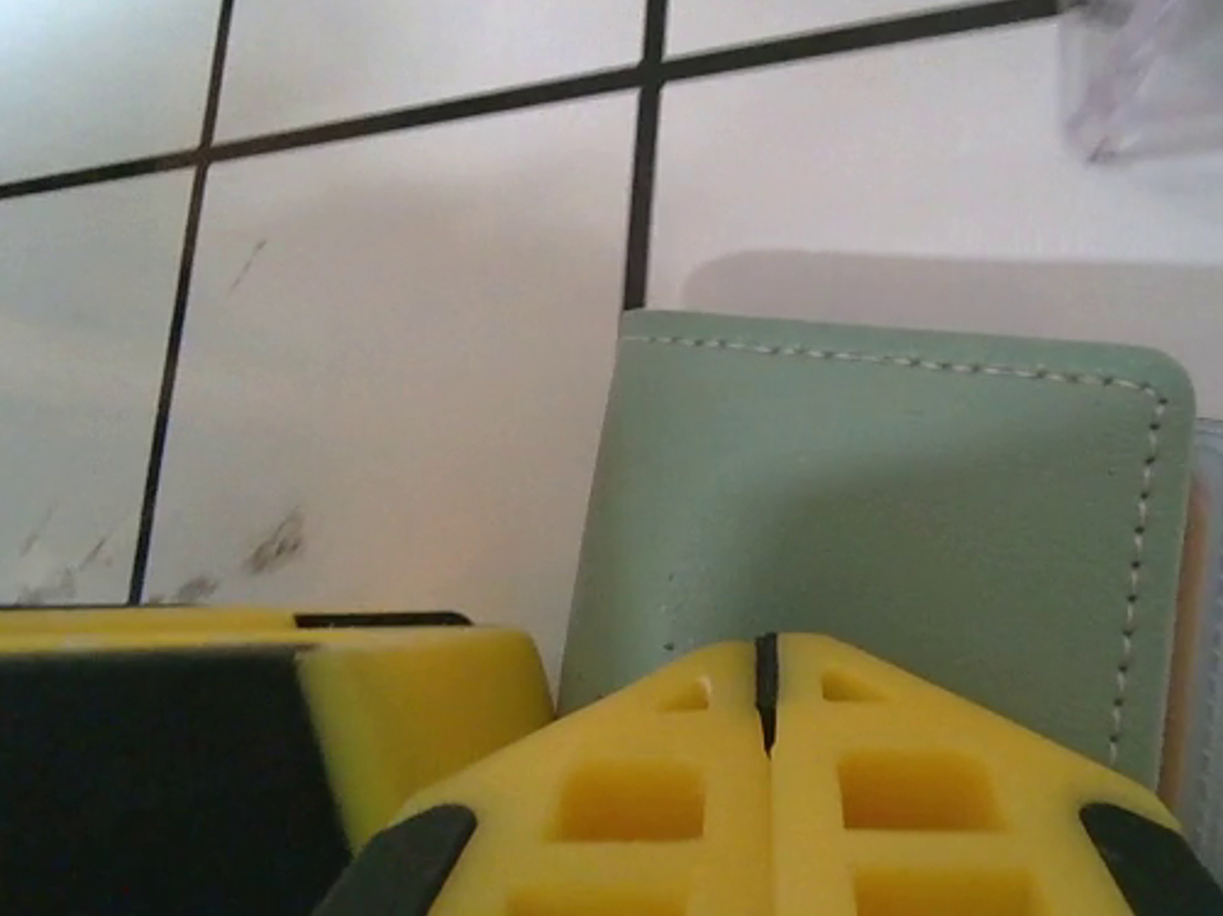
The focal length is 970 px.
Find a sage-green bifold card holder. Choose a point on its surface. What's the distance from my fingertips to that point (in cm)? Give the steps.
Where the fingertips would meet: at (775, 706), depth: about 9.3 cm
Sage-green bifold card holder: at (958, 504), depth: about 8.1 cm
Forward = object depth - fingertip depth = 8.1 - 9.3 = -1.2 cm
Right of the fingertips: about 1.5 cm
Down from the fingertips: about -2.1 cm
Total distance = sqrt(forward^2 + right^2 + down^2) = sqrt((-1.2)^2 + 1.5^2 + (-2.1)^2) = 2.8 cm
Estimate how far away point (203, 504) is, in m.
0.144
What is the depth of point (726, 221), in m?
0.113
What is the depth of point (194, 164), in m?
0.159
